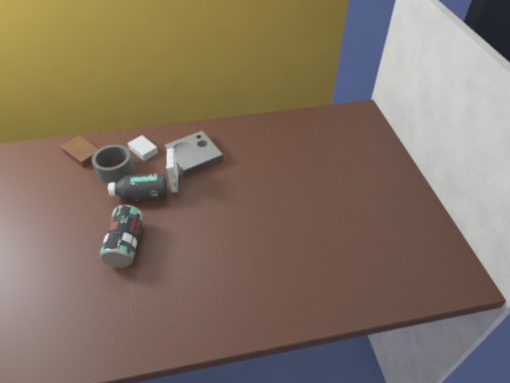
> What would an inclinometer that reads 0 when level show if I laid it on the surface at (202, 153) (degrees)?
0°
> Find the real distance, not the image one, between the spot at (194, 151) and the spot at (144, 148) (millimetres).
135 millimetres
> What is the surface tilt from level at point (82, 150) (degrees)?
0°
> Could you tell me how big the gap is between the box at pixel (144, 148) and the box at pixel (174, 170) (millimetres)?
89 millimetres
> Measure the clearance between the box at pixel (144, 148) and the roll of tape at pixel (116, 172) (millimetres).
26 millimetres
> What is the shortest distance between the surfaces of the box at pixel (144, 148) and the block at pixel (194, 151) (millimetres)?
22 millimetres
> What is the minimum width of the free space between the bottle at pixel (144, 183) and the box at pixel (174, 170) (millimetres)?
11 millimetres
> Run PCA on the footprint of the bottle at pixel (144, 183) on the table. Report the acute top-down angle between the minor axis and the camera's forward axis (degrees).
6°
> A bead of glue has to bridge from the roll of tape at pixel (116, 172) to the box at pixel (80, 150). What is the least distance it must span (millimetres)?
22 millimetres
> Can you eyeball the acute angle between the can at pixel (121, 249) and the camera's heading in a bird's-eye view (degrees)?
1°
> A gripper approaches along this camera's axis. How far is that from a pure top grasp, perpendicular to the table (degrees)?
42°
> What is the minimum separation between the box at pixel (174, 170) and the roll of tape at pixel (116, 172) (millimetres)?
100 millimetres
